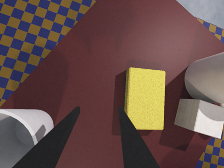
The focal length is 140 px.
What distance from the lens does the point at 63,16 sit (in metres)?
0.246

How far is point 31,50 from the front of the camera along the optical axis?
0.763 ft

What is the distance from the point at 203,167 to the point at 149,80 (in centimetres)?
21.4

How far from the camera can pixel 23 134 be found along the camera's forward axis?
0.217m

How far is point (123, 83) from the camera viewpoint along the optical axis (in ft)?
0.839

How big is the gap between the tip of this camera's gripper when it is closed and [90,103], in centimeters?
10.3

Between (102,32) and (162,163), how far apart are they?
27.4cm

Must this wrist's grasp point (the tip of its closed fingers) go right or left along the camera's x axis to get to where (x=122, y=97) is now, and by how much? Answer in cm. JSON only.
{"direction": "right", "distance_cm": 3.3}

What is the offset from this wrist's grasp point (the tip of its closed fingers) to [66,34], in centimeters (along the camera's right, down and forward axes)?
(-6.9, -11.7, 10.1)

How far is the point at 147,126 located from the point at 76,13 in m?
0.241

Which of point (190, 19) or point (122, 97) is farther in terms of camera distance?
point (190, 19)

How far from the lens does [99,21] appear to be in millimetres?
257

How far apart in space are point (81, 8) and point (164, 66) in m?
0.197

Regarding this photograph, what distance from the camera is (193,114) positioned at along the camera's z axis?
22.8cm

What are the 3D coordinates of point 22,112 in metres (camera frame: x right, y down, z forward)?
(-0.098, 0.031, 0.148)

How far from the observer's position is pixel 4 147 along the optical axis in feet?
0.606

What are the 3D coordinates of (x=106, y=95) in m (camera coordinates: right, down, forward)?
(-0.009, 0.022, 0.249)

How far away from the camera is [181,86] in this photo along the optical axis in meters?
0.276

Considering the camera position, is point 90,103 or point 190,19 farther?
point 190,19

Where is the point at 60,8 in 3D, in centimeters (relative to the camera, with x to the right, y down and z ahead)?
(-9.5, -13.7, 24.6)

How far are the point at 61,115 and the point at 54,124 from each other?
19mm

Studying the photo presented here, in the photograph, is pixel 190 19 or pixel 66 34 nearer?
pixel 66 34

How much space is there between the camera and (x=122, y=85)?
25.5 cm

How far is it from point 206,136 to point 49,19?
38.1 centimetres
